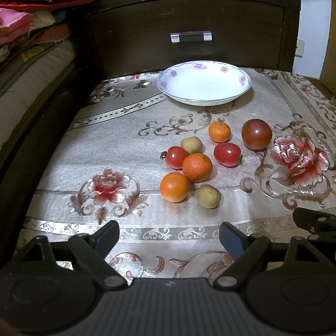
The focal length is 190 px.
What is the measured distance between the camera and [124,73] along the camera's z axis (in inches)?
17.16

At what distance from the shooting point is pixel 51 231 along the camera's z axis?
7.84 inches

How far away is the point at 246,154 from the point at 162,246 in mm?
161

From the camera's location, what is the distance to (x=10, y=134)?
21.5cm

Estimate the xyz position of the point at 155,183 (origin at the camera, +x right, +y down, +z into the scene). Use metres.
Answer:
(-0.015, 0.019, 0.232)

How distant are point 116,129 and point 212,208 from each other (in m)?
0.21

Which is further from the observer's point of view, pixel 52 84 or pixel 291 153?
pixel 52 84

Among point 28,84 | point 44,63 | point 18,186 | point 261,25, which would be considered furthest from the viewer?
point 261,25

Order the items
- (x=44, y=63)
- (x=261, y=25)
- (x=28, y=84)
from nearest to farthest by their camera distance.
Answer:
(x=28, y=84), (x=44, y=63), (x=261, y=25)

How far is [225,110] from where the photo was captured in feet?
1.02

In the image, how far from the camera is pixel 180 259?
0.17 m

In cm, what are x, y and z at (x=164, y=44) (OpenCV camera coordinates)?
(-0.9, -28.3, 37.8)

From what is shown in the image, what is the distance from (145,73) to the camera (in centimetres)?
42.8

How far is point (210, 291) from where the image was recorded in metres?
0.05

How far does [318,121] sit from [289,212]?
0.692 ft

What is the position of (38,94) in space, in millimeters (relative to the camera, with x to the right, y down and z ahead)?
(-235, -139, 276)

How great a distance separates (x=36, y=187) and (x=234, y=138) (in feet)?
1.02

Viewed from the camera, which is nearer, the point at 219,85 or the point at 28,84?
the point at 28,84

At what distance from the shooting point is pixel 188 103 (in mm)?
306

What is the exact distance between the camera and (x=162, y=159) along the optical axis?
25.6 centimetres

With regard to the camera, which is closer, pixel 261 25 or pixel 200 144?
pixel 200 144

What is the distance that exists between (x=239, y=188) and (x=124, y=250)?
0.14m

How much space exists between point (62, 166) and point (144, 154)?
13.5cm
